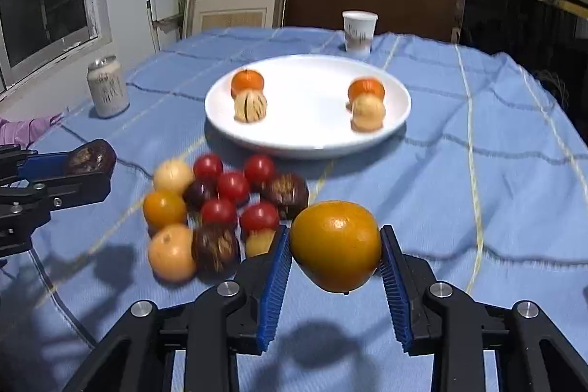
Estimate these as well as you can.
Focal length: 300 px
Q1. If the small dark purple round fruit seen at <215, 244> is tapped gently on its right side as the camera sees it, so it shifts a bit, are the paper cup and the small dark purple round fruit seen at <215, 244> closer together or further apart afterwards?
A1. Further apart

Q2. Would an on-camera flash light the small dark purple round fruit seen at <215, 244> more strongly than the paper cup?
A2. Yes

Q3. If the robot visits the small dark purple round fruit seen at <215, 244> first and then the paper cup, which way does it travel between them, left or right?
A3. Right

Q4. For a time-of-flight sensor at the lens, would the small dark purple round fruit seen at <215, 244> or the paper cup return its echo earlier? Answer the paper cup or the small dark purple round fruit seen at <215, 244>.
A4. The small dark purple round fruit

